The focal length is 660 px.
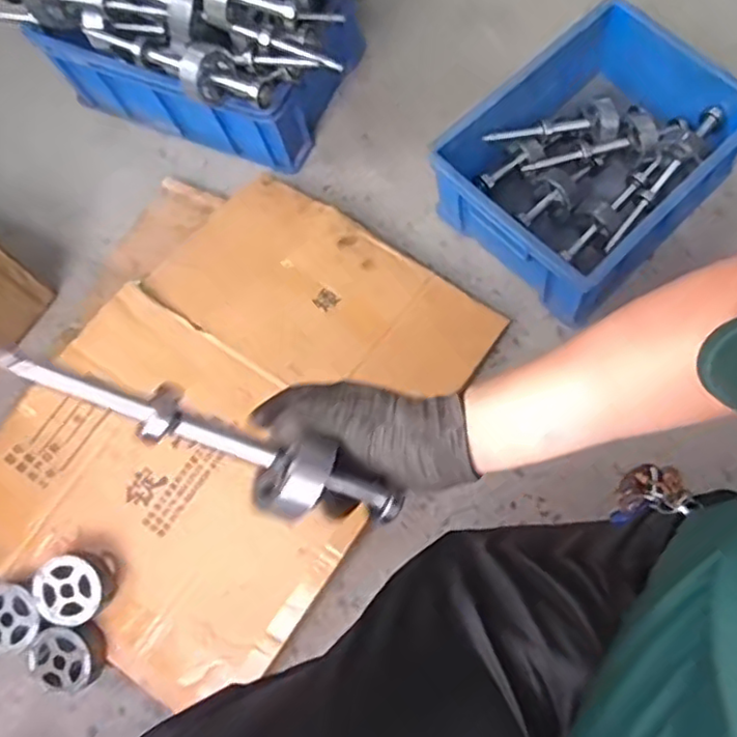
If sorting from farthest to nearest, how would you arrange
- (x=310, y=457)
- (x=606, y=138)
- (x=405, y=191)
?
(x=405, y=191) → (x=606, y=138) → (x=310, y=457)

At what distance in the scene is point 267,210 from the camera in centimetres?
99.7

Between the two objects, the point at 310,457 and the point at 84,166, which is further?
the point at 84,166

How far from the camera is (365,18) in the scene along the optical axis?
3.861ft

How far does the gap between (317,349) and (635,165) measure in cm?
56.5

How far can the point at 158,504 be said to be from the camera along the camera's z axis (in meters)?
0.866

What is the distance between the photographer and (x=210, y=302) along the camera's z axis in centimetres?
94.4

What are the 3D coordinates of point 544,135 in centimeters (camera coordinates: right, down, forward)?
(26.7, -34.8, 95.5)

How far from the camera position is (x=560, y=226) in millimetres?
979

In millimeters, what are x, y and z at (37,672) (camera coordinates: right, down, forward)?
(-361, 342, 830)

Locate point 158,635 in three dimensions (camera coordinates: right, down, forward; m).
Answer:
(-0.234, 0.310, 0.829)

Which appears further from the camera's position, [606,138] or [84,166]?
[84,166]

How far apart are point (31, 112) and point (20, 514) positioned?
102.8cm

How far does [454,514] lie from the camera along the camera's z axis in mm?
867

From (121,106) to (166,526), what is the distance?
68.6 cm

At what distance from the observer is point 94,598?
0.832 meters

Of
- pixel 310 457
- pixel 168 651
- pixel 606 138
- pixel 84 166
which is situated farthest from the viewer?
pixel 84 166

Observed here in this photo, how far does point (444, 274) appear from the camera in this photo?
3.240ft

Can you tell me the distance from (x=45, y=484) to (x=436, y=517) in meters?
0.479

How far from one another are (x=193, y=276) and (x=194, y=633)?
18.14 inches

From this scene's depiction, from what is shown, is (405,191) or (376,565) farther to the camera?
(405,191)

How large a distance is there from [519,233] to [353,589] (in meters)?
0.503

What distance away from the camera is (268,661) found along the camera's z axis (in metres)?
0.817
